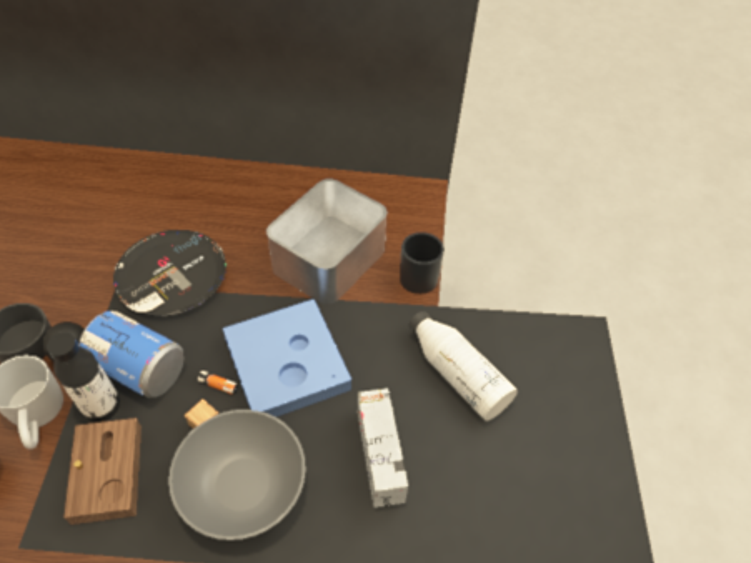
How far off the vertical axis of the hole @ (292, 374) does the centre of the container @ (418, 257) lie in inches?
10
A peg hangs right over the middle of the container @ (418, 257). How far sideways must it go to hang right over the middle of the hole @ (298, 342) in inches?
8
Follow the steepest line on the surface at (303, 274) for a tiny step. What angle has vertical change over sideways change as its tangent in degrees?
90
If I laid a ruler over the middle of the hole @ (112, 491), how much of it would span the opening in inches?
1
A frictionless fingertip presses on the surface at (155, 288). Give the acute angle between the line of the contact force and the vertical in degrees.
0
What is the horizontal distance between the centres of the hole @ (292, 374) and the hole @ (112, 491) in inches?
10
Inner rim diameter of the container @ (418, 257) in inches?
2
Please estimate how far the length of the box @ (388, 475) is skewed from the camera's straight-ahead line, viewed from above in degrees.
12
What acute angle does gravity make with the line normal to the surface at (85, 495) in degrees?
0
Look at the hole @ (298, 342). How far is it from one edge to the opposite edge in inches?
1
